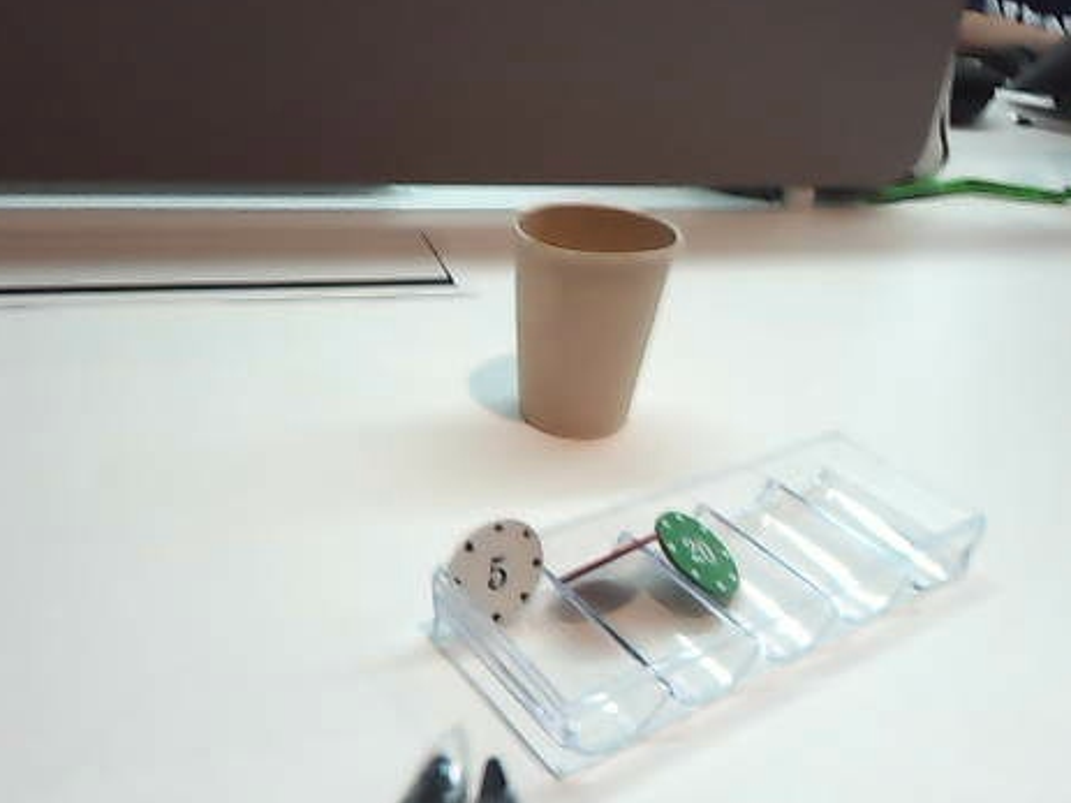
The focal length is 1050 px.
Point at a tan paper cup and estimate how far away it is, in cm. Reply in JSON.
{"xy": [591, 318], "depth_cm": 44.2}
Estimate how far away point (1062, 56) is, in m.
1.277
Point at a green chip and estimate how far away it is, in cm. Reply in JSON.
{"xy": [699, 554], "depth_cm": 37.9}
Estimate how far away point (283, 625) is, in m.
0.345
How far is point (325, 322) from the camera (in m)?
0.560
